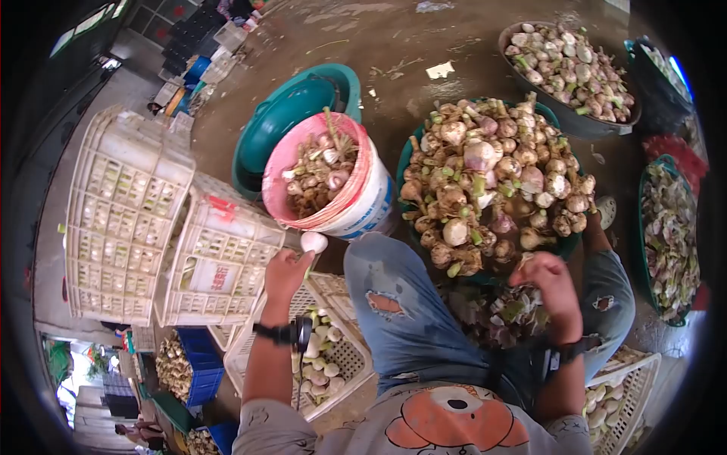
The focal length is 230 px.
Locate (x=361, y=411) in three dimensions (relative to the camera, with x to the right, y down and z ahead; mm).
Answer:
(8, 663, 662)

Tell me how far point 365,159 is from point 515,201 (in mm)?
418

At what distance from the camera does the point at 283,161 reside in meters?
0.63

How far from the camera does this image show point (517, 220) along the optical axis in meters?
0.52

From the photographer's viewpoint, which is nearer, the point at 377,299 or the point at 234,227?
the point at 377,299

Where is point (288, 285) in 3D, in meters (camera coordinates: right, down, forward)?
(-0.124, 0.097, 0.387)

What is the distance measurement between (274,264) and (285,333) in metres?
0.13

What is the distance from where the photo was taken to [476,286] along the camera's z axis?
1.856ft

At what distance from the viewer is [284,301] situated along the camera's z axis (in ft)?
1.21

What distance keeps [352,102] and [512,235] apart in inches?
27.62

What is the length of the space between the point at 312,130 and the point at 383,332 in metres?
0.56

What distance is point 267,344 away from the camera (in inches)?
12.74

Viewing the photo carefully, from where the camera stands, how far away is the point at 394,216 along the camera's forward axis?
0.77 m

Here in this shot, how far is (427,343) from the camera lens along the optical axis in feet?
1.26

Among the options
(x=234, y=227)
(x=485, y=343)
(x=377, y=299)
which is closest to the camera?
(x=377, y=299)

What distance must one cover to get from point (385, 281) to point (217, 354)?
1.26 metres

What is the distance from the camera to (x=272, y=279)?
0.39m

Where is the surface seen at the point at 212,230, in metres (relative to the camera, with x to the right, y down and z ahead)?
(-0.317, 0.001, 0.430)

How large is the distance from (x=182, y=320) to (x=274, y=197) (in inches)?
17.29

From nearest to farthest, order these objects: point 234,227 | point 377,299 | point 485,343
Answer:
point 377,299, point 234,227, point 485,343

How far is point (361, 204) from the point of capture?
1.762 ft

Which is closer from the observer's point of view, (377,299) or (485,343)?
(377,299)

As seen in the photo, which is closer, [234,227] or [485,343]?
[234,227]
